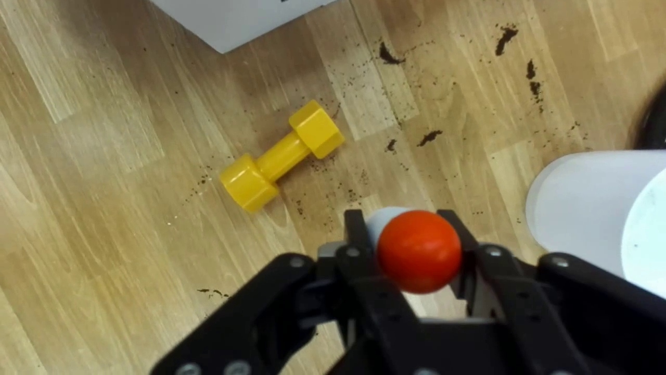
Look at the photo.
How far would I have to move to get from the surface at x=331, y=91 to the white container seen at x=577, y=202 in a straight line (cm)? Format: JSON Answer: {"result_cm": 14.0}
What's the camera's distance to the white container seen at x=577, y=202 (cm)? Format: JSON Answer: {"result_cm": 18.3}
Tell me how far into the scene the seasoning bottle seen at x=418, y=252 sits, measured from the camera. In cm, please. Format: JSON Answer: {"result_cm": 13.2}
